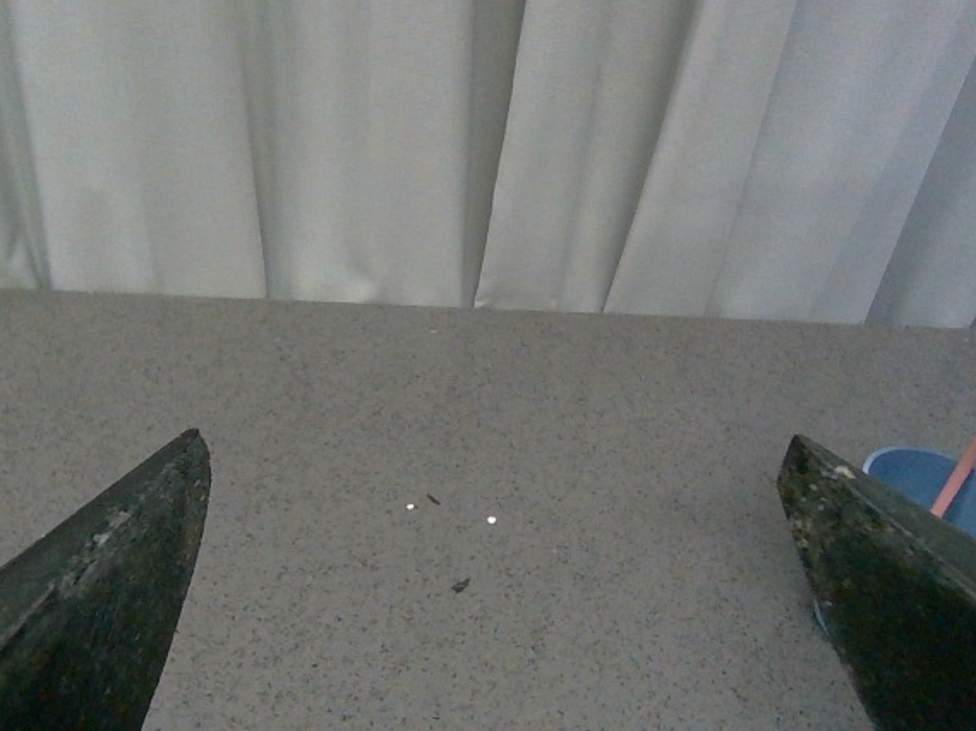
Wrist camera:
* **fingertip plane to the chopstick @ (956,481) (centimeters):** 19
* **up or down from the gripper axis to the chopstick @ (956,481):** down
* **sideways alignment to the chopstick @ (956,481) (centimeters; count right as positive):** 27
